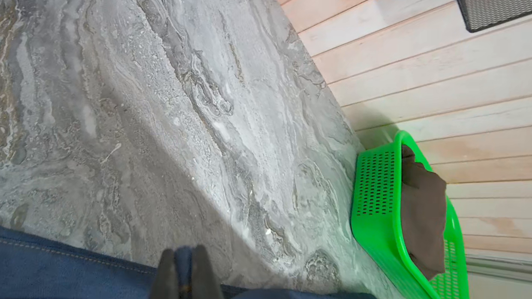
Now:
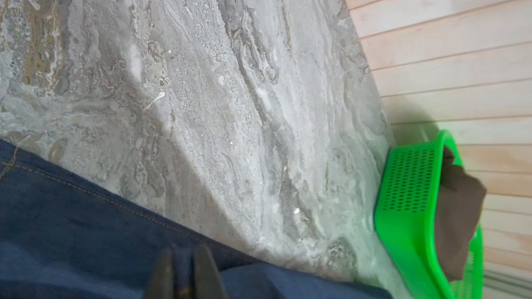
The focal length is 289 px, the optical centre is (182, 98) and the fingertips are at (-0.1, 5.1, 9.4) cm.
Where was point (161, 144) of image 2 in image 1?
[122, 192]
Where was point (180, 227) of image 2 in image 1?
[149, 268]
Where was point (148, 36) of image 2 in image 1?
[100, 95]
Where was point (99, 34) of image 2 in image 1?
[52, 102]
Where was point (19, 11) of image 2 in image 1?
out of view
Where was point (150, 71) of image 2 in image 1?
[104, 126]
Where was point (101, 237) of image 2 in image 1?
[70, 292]
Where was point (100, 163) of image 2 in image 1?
[62, 221]
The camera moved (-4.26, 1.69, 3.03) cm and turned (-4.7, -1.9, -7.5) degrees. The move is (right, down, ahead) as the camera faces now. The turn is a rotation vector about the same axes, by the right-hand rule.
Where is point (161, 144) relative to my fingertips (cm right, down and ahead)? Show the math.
Same point in image 1: (122, 192)
Lens distortion: small
Without the rotation = (122, 192) rotated by (4.7, 1.9, 7.5) degrees = (123, 158)
Parallax in x = 123 − 161 = -38 px
Pixels from centre = 123 − 182 = -59 px
Depth = (focal length × move right − pixels from centre × move ahead) ÷ parallax = (289 × (-4.26) − (-59) × 3.03) ÷ (-38) = (-1231.14 − (-178.77)) ÷ (-38) = -1052.37 ÷ (-38) = 27.7 cm
Right of the camera ≈ -2.0 cm
Down from the camera ≈ 4.1 cm
From the fingertips = (right, down, depth) − fingertips = (-2.0, 4.1, 27.7) − (-0.1, 5.1, 9.4) = (-1.9, -1.0, 18.3) cm
Between the fingers? no
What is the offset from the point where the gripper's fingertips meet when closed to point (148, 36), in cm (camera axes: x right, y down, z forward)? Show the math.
Same point in image 1: (100, 95)
Lens distortion: small
Without the rotation = (100, 95) rotated by (4.7, 1.9, 7.5) degrees = (112, 61)
Parallax in x = 112 − 148 = -36 px
Pixels from centre = 112 − 182 = -70 px
Depth = (focal length × move right − pixels from centre × move ahead) ÷ parallax = (289 × (-4.26) − (-70) × 3.03) ÷ (-36) = (-1231.14 − (-212.1)) ÷ (-36) = -1019.04 ÷ (-36) = 28.3 cm
Right of the camera ≈ -3.4 cm
Down from the camera ≈ -5.7 cm
From the fingertips = (right, down, depth) − fingertips = (-3.4, -5.7, 28.3) − (-0.1, 5.1, 9.4) = (-3.3, -10.8, 18.9) cm
Between the fingers? no
